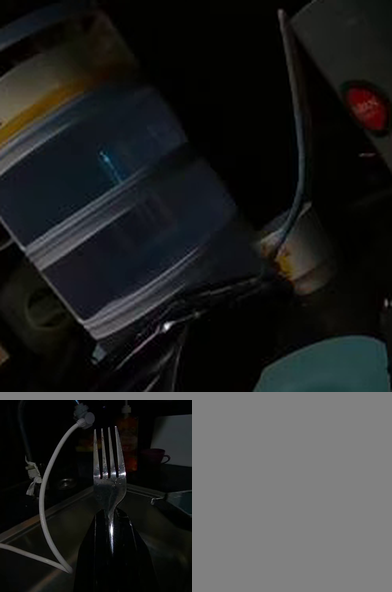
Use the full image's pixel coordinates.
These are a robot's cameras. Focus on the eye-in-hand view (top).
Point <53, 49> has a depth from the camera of 26.5 in.
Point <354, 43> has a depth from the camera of 16.1 in.
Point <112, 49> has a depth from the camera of 27.8 in.
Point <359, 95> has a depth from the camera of 16.8 in.
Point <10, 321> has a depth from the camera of 36.1 in.
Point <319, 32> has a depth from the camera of 16.8 in.
